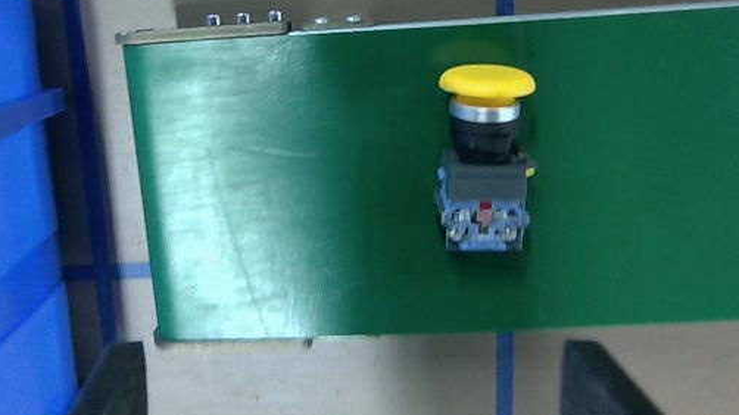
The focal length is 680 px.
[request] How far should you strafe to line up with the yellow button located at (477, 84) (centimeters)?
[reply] Right by 6.1 cm.
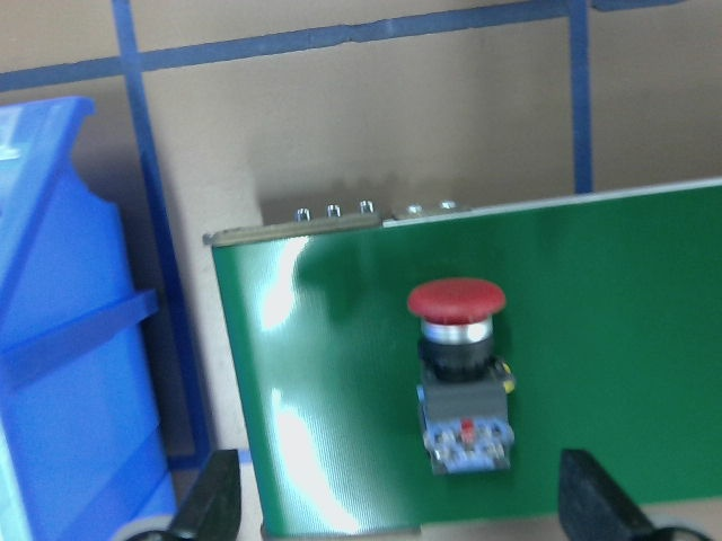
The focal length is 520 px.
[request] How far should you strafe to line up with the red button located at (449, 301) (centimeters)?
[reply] Right by 2.4 cm.
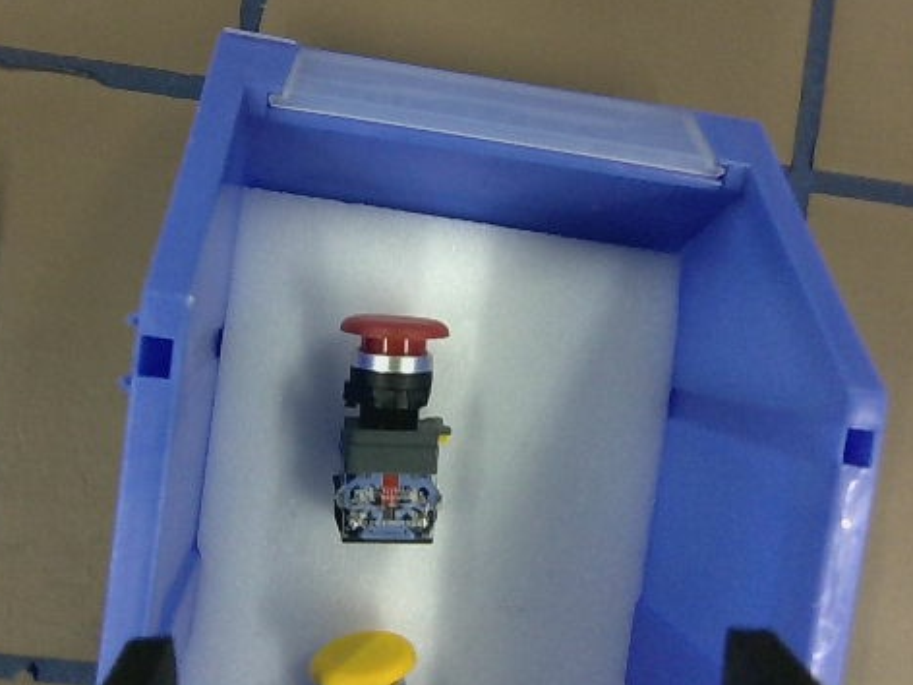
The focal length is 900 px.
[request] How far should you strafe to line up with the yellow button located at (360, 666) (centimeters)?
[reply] Left by 1.9 cm.
